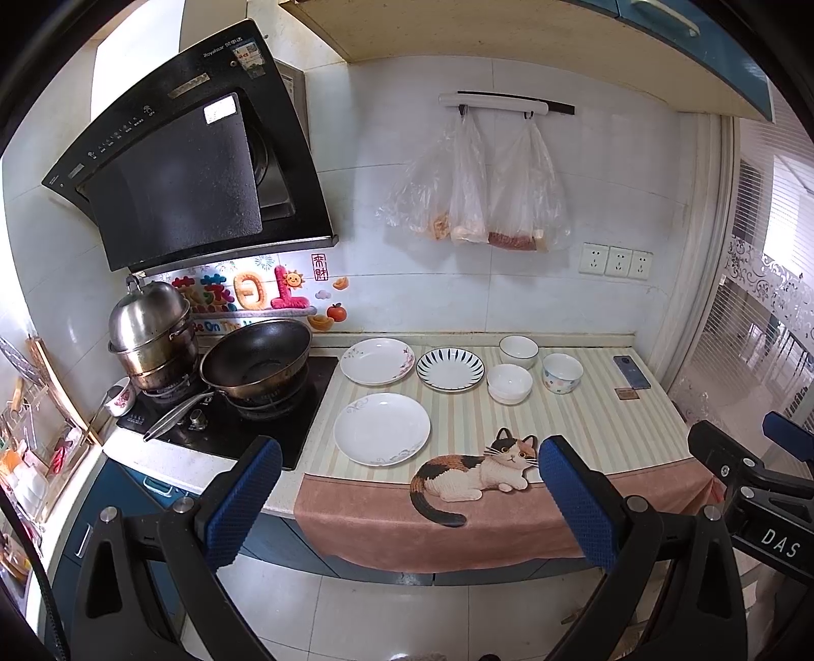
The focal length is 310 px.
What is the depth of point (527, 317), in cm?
87.5
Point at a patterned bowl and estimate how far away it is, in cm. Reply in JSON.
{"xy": [562, 372], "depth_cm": 75.8}
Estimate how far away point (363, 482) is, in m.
0.564
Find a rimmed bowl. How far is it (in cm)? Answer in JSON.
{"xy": [518, 350], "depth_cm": 85.1}
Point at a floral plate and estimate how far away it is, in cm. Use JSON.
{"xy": [376, 361], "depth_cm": 89.1}
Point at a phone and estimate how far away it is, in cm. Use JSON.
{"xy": [631, 372], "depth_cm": 76.9}
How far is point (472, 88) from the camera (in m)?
0.526
